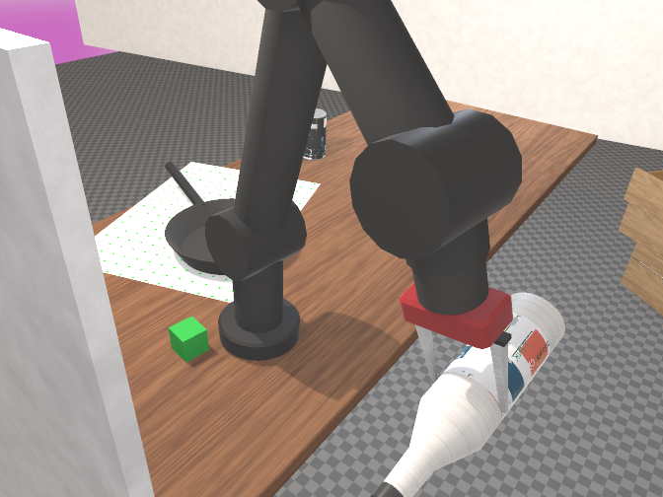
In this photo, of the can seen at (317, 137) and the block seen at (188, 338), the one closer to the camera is the block.
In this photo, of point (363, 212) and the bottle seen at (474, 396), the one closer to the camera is point (363, 212).
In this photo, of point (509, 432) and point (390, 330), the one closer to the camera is point (390, 330).
